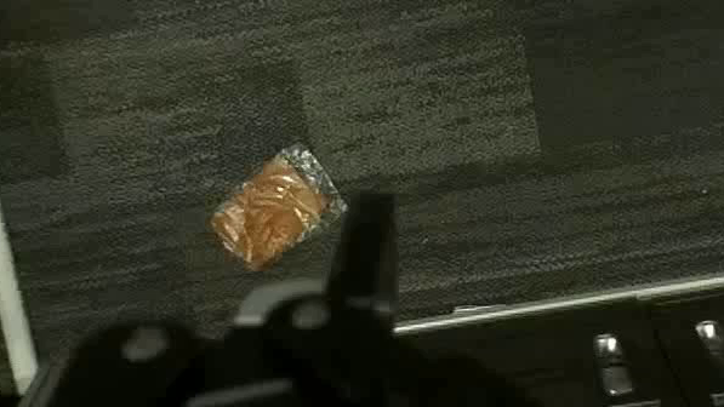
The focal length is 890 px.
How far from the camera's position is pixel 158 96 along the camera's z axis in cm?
127.6

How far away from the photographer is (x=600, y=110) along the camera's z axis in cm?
114.9

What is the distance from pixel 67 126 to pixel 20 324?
0.984 feet

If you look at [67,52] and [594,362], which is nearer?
[594,362]

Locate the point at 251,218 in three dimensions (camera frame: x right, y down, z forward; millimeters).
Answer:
(-151, 21, 1279)

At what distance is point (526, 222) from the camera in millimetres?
1198

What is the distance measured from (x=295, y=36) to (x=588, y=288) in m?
0.530

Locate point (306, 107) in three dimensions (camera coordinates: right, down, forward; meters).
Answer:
(-0.074, -0.133, 1.234)

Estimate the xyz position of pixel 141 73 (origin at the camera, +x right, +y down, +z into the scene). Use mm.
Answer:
(-301, -182, 1274)

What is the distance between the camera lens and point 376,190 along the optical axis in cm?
123.4

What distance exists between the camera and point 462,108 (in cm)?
118.8

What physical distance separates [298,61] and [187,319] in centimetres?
40.9

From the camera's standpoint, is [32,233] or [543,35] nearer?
[543,35]

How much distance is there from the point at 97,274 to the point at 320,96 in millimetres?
422

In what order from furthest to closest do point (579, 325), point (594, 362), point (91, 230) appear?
point (91, 230), point (579, 325), point (594, 362)

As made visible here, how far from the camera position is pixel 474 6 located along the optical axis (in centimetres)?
116.0

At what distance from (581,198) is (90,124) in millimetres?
694

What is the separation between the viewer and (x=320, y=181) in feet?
4.093

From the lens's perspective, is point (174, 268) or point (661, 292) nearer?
point (661, 292)

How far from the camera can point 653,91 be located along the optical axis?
1.130 meters

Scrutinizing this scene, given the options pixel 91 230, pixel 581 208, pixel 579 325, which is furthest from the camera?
pixel 91 230

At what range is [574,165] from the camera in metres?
1.170

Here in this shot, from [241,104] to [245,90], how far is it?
0.069 feet
